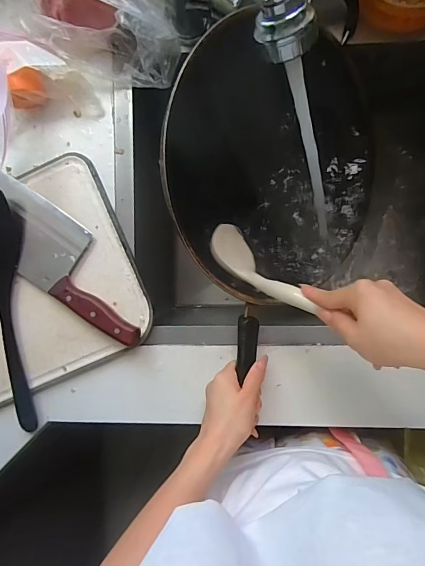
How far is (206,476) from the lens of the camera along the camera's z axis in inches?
15.05

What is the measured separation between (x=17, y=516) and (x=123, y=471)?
256 millimetres

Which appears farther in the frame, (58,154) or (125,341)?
(58,154)

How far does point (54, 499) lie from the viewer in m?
0.798

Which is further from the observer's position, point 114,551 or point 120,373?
point 120,373

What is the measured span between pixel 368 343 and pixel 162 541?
22.9 cm

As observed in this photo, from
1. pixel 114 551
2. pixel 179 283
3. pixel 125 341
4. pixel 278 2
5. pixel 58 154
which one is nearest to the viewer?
pixel 278 2

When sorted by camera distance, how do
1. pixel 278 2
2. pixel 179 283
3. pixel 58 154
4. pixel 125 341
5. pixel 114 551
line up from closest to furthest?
pixel 278 2, pixel 114 551, pixel 125 341, pixel 58 154, pixel 179 283

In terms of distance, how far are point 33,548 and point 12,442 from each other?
37.5 cm

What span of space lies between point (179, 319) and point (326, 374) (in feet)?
0.963

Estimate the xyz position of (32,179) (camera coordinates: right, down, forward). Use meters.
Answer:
(-0.234, -0.136, 0.510)

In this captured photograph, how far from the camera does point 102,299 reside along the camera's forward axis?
492mm

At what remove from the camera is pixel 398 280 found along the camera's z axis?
0.623 m

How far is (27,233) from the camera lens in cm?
50.8

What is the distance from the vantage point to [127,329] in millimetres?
468

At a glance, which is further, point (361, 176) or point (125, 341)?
point (361, 176)

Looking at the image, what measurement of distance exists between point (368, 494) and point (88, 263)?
40.3 cm

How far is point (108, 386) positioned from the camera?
0.510m

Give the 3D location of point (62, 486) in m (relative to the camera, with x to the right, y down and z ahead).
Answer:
(-0.316, 0.433, 0.816)

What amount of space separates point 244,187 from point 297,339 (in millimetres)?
230

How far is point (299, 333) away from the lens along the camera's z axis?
46.2 cm

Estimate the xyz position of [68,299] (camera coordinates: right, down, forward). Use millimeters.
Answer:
(-179, 20, 483)

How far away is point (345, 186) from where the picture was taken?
0.537 m
